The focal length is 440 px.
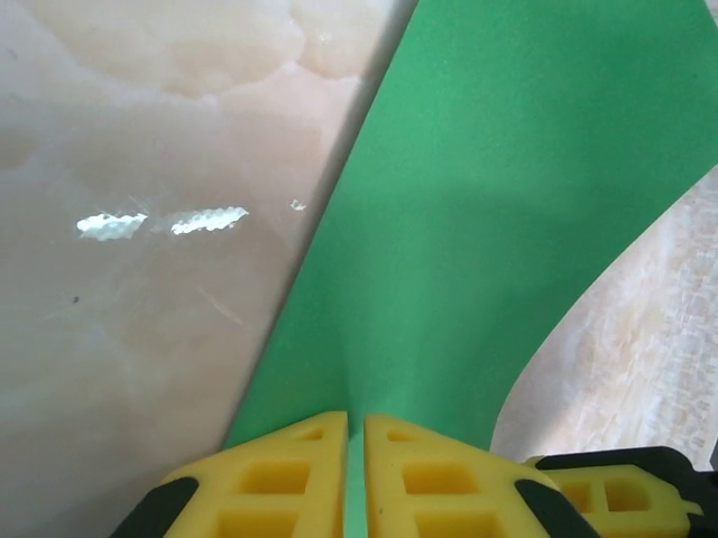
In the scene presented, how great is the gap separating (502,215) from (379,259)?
40 millimetres

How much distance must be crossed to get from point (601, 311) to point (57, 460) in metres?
0.196

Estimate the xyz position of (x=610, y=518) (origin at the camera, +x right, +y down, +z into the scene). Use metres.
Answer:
(0.056, 0.053, 0.095)

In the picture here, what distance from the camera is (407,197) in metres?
0.092

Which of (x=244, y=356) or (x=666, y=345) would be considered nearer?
(x=244, y=356)

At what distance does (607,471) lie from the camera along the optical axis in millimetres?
106

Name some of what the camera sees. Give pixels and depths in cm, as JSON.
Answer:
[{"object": "pale table", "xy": [135, 315], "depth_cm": 6.5}]

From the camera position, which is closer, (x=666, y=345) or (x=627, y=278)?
(x=627, y=278)

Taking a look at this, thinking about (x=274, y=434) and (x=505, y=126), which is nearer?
(x=274, y=434)

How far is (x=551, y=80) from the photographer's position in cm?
10.9

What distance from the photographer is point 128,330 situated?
0.064 meters

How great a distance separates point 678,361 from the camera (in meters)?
0.299

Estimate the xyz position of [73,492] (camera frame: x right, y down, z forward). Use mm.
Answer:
(-40, 32, 63)

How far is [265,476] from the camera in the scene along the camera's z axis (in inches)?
2.86

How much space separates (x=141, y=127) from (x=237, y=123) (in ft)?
0.048

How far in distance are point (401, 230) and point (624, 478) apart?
7.9cm

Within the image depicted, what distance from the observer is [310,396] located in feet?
0.283

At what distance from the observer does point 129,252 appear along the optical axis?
63 mm
